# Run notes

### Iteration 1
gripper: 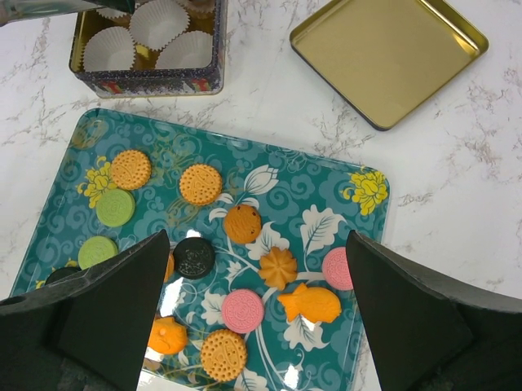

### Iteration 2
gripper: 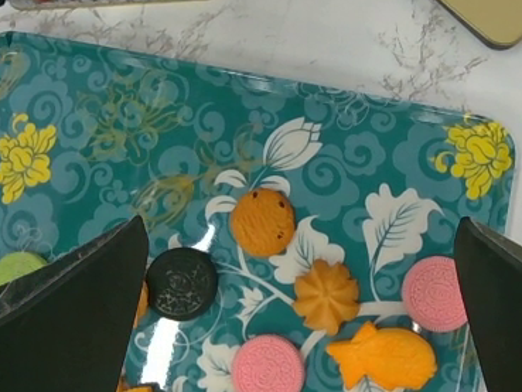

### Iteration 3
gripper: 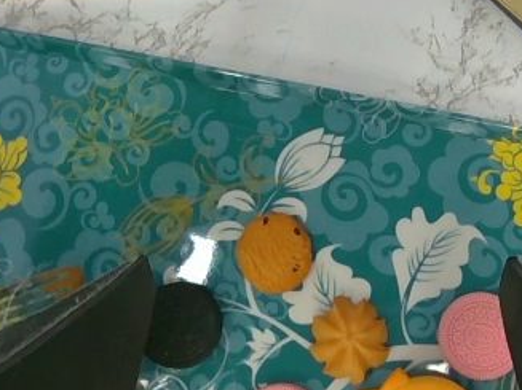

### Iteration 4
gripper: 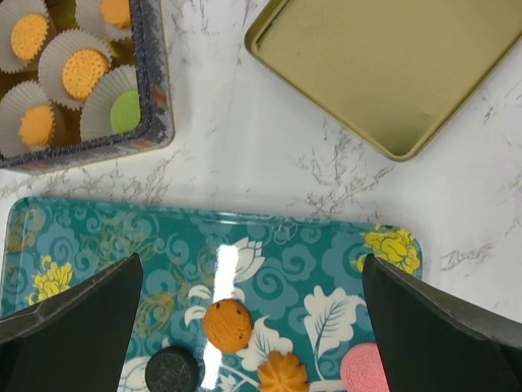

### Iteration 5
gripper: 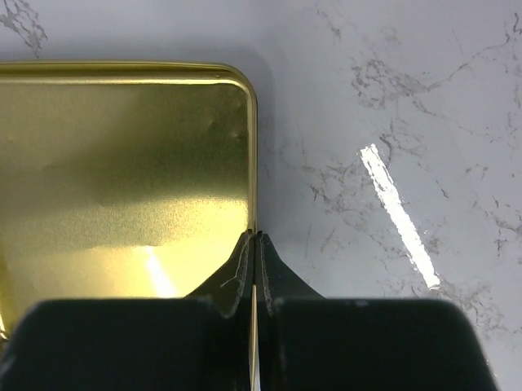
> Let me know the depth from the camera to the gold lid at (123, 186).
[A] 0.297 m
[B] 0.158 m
[B]
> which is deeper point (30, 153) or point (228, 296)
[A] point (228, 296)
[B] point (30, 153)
[B]
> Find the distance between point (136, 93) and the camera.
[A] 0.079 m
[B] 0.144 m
[B]
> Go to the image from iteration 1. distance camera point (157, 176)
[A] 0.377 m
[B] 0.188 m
[A]
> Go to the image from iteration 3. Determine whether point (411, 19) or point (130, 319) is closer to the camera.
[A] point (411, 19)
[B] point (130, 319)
[B]
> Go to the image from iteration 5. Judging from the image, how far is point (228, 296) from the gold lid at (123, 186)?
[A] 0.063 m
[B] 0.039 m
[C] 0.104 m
[C]
